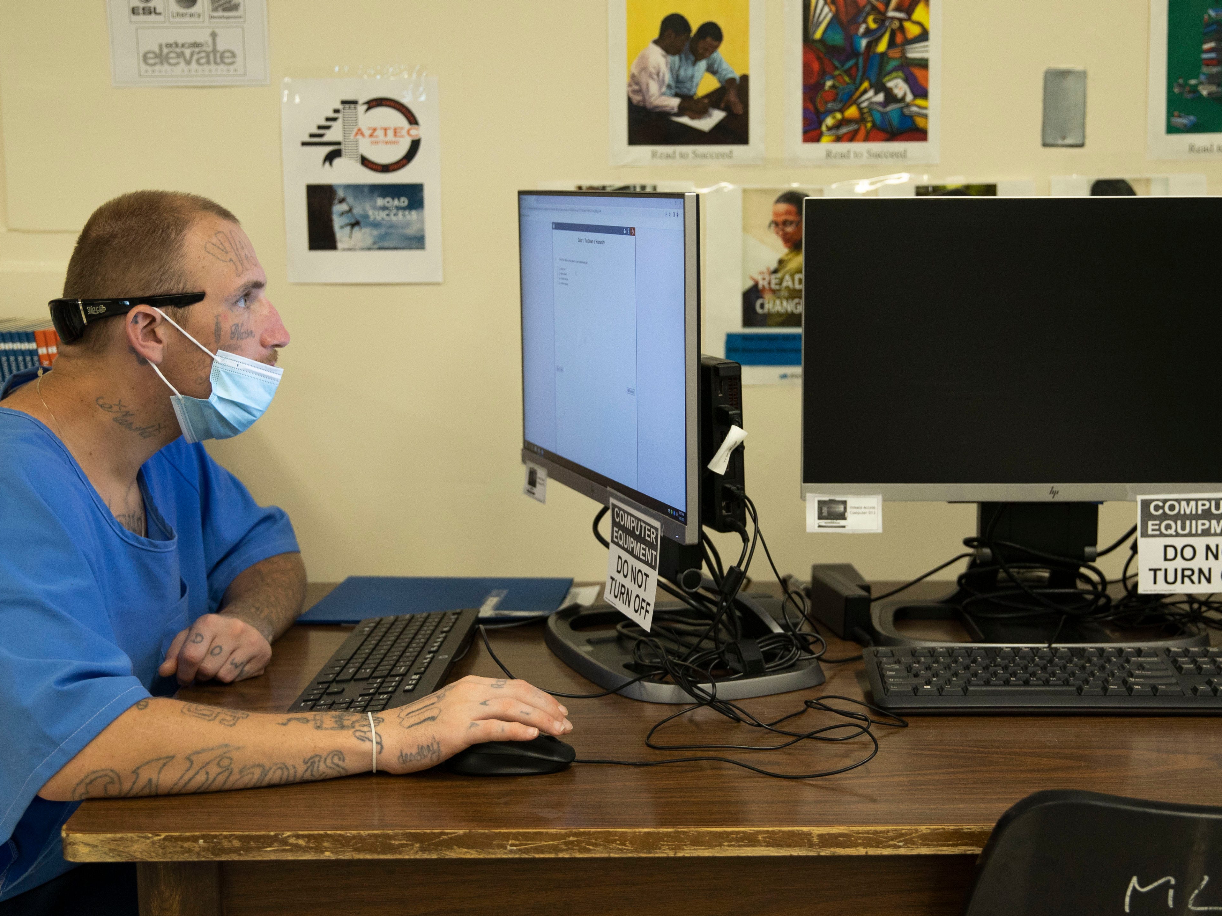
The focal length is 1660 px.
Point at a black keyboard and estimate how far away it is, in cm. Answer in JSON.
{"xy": [1102, 680], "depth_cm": 163.0}
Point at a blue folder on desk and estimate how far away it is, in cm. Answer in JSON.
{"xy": [435, 598], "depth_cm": 197.6}
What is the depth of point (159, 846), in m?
1.39
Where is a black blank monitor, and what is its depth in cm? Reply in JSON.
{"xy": [1057, 347], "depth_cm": 176.0}
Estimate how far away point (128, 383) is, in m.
1.65
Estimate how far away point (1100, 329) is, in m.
1.76
